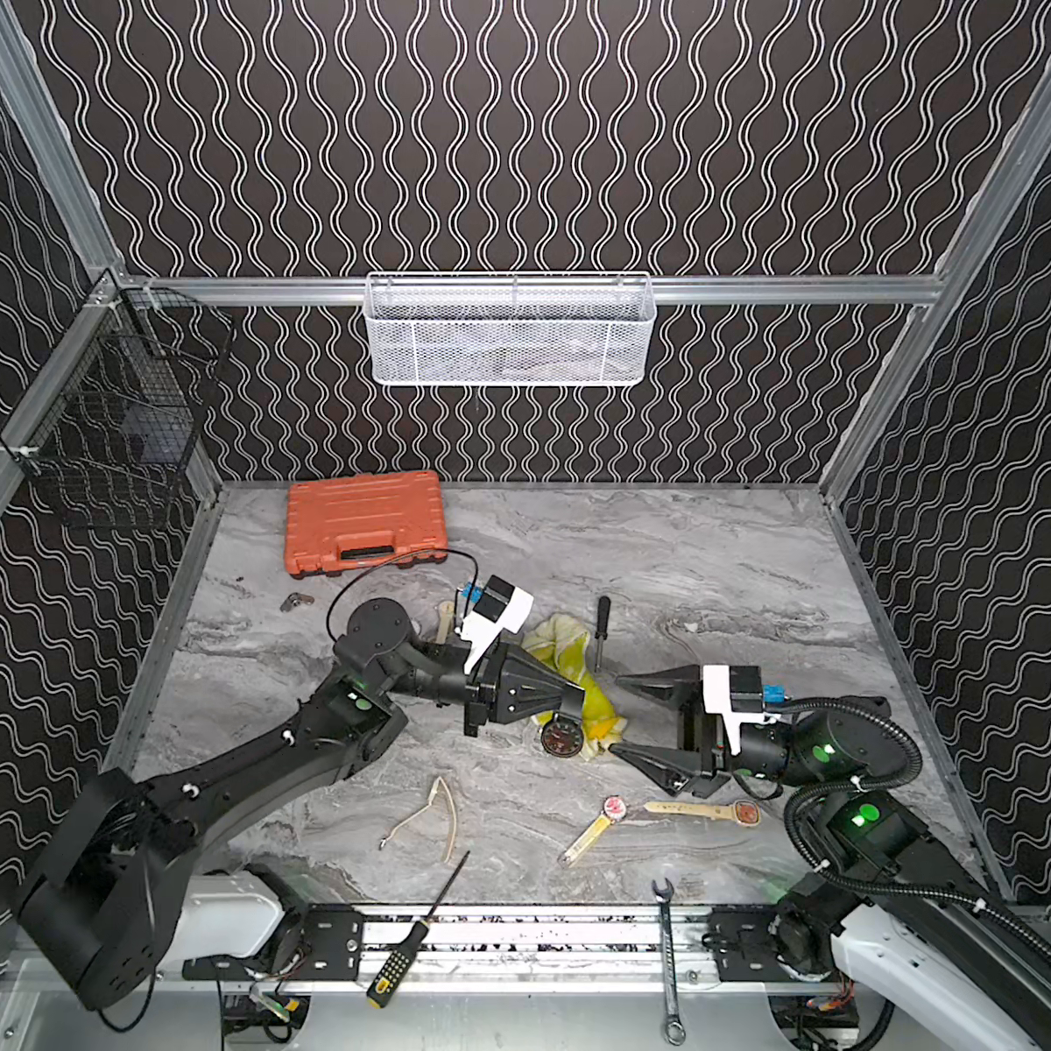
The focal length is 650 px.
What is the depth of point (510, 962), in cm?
75.4
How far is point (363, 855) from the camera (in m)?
0.832
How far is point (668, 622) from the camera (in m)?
1.048
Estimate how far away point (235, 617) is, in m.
1.050
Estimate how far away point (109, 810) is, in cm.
43.7
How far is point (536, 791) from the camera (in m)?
0.881
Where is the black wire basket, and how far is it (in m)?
(111, 434), 0.960 m
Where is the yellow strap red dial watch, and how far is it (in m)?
(614, 808), 0.857 m
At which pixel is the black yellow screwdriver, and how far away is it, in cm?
(392, 974), 72.2 cm
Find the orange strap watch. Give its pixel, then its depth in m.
(743, 814), 0.846 m
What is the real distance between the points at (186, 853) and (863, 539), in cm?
118.8
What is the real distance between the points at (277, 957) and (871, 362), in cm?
118.0
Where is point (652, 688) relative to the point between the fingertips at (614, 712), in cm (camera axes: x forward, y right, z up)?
3.1, 4.4, 1.6
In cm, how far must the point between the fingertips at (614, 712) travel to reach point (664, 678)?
5.8
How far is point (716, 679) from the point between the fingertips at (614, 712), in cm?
11.5
